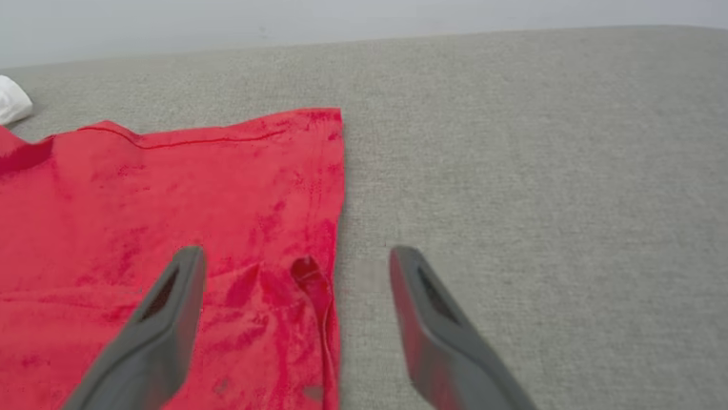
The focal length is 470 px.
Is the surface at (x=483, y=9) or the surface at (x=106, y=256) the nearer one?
The surface at (x=106, y=256) is the nearer one.
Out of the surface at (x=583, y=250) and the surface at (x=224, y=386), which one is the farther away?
The more distant is the surface at (x=583, y=250).
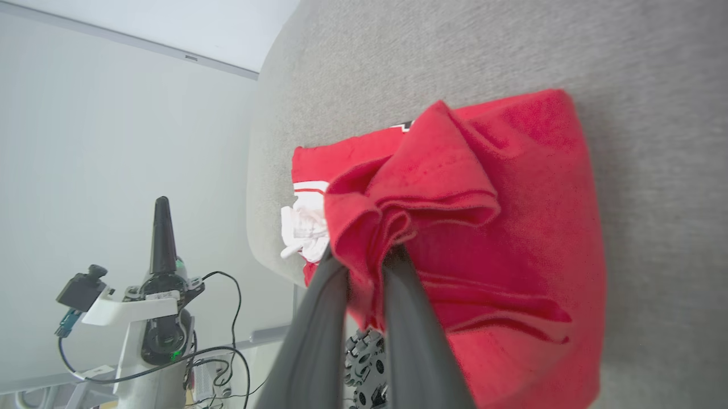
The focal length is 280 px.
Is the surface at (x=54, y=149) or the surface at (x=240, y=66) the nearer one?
The surface at (x=54, y=149) is the nearer one.
